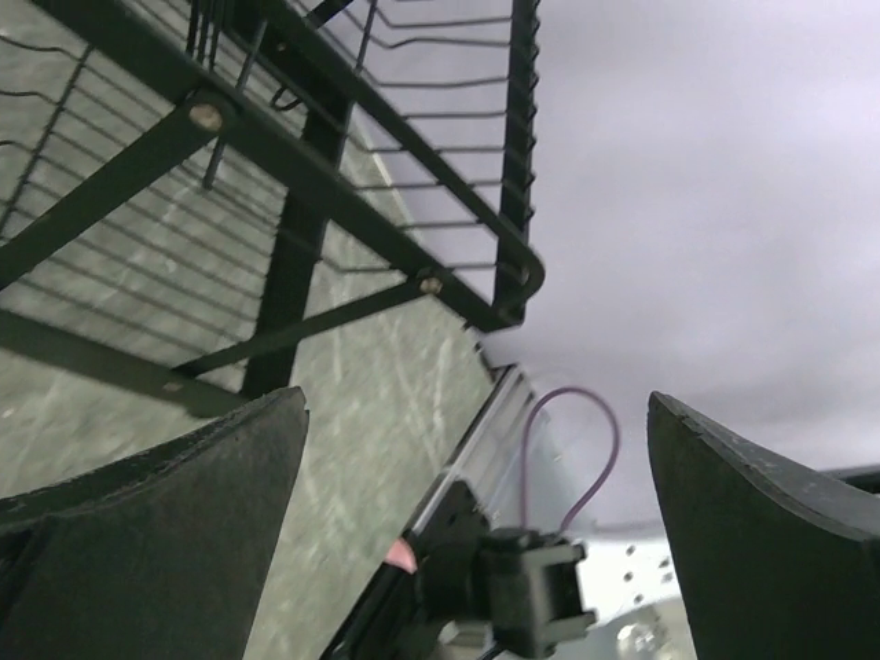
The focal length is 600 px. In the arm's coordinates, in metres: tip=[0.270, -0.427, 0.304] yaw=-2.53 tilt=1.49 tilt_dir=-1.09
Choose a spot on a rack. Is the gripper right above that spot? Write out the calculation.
Rack: pixel (172, 140)
Going straight down, the gripper lands at: (2, 528)
Offset right in the image ≈ -0.065 m, ignoring height (the point only appears right of the landing spot because of the viewpoint)
Offset up in the image ≈ 0.073 m
Image right, in the arm's axes = (cos(yaw), sin(yaw)) = (cos(-2.53), sin(-2.53)) = (-0.819, -0.574)
Image up, in the arm's axes = (-sin(yaw), cos(yaw)) = (0.574, -0.819)
Move = offset right × image right + offset up × image up = -0.065 × (-0.819, -0.574) + 0.073 × (0.574, -0.819) = (0.095, -0.022) m
New position = tip + move = (0.270, -0.427) + (0.095, -0.022) = (0.365, -0.449) m
Length of the move = √(0.095² + (-0.022)²) = 0.098 m
Lined up (within 0.02 m)? 0.098 ≥ 0.02, so no
